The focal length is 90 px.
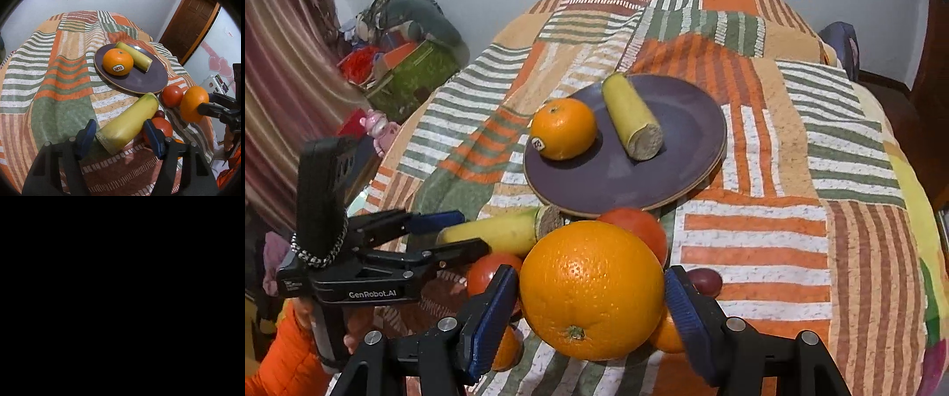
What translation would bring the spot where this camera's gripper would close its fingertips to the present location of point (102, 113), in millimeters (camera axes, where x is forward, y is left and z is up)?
(8, 28, 10)

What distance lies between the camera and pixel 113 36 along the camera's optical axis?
294mm

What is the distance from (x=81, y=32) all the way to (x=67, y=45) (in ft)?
0.438

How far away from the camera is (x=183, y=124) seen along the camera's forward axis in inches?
6.33

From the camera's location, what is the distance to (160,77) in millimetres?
220

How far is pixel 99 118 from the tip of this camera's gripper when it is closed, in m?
0.031

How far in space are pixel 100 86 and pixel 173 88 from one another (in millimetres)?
144

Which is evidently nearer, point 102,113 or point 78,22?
point 102,113

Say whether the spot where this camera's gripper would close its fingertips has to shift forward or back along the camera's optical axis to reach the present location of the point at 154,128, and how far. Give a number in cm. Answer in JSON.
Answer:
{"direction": "back", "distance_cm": 4.0}

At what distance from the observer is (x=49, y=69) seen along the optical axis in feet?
0.471

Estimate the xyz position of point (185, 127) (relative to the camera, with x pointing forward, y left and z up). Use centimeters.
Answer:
(15.6, -13.9, -6.4)

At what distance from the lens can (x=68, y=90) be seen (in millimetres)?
145

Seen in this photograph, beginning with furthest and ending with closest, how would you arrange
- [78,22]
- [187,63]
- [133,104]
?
[187,63], [78,22], [133,104]

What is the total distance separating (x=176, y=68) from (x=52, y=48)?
45.8 cm

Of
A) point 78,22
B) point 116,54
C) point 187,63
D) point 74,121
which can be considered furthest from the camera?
point 187,63

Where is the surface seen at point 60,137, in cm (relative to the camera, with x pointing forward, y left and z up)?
(9.4, 8.0, -5.3)

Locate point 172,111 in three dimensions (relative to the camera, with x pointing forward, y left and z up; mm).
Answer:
(177, -111, -30)

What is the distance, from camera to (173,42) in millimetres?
1532

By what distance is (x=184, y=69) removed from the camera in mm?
357

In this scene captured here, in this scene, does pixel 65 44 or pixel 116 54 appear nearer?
pixel 116 54

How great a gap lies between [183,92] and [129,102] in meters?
0.187

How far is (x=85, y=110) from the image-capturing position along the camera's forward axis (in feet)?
0.438

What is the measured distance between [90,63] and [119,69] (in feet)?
0.221

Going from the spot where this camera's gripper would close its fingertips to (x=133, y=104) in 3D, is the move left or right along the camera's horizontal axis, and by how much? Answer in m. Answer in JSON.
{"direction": "right", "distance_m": 0.019}

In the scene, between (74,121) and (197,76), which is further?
(197,76)

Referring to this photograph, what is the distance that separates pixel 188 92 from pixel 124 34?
0.351 meters

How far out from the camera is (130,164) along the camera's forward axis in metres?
0.102
